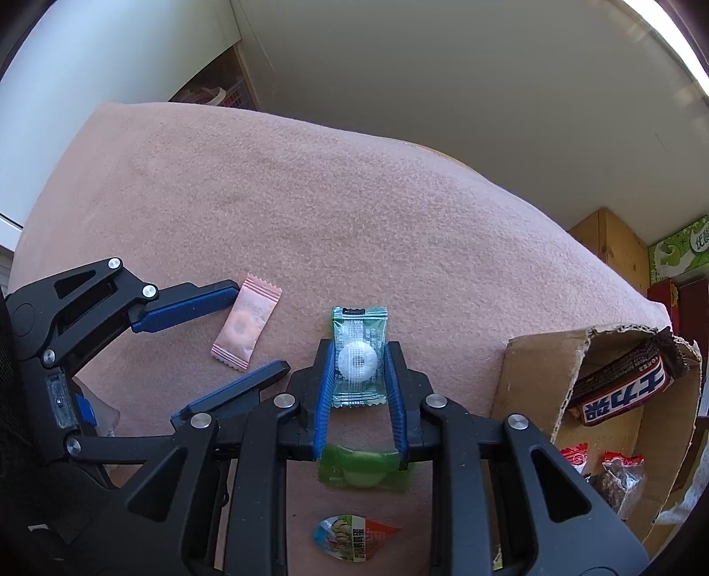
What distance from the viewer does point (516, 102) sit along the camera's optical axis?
1.137 ft

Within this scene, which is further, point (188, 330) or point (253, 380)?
point (188, 330)

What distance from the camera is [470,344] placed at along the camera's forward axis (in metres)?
0.12

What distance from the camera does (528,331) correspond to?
4.83 inches

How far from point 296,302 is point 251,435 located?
7.7 centimetres

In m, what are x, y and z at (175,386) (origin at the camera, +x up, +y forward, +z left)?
(-0.060, 0.121, 0.103)

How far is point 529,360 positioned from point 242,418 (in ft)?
0.37

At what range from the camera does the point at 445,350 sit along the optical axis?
0.401 feet

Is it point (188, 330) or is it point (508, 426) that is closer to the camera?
point (508, 426)

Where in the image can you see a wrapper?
(621, 390)

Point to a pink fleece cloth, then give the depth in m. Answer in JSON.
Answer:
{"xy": [310, 200], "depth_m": 0.144}

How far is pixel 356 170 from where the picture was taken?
150 millimetres

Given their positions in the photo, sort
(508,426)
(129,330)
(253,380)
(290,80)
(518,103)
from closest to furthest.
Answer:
(508,426) → (253,380) → (129,330) → (518,103) → (290,80)

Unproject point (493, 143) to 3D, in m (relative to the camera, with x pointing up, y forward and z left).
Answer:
(0.282, 0.462, -0.284)

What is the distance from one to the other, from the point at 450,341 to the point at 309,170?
122mm

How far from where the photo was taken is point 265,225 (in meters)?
0.14

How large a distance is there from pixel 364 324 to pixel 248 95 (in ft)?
2.50

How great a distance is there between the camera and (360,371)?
11.3 centimetres

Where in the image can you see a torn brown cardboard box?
[532, 377]

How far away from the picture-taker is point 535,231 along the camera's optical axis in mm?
144
